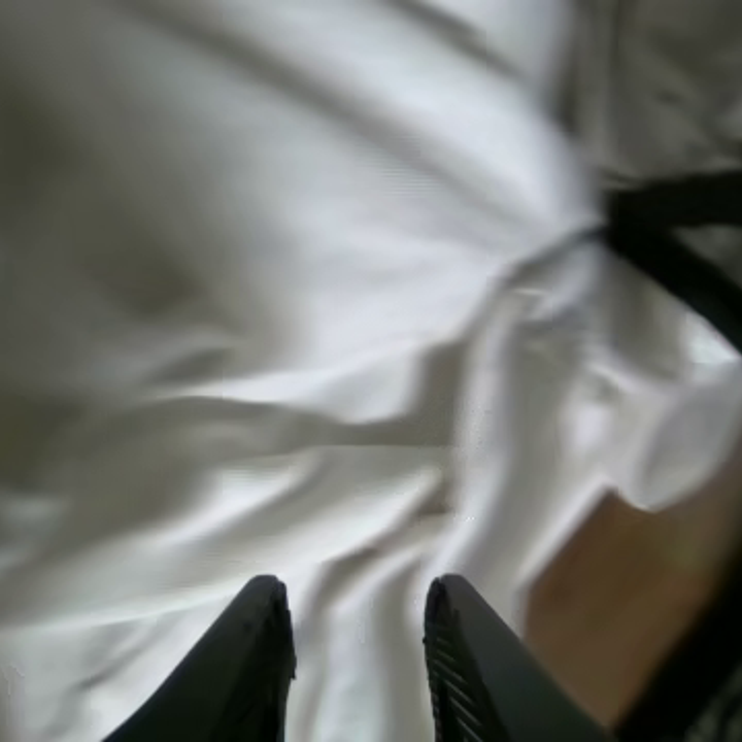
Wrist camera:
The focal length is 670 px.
You point straight at the white fabric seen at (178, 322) after moving 3 centimeters left and 3 centimeters up.
For the fingertips to be even with the white fabric, the arm must advance 4 centimeters.
